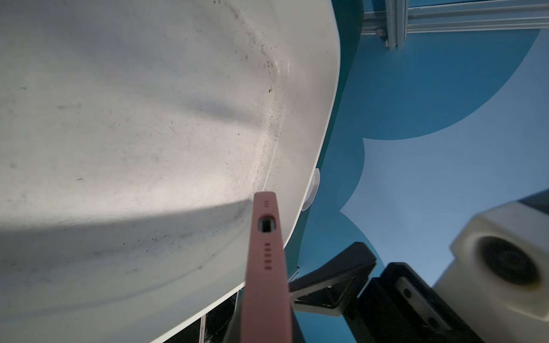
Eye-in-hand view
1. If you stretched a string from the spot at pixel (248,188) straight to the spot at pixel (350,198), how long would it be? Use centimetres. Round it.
41 centimeters
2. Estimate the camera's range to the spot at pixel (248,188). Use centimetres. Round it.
29 centimeters
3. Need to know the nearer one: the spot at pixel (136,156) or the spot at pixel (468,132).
The spot at pixel (136,156)
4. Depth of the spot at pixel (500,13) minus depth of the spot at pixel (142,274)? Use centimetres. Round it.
24 centimeters
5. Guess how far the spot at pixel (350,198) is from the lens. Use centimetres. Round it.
60 centimeters
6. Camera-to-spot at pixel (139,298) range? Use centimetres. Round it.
16 centimeters
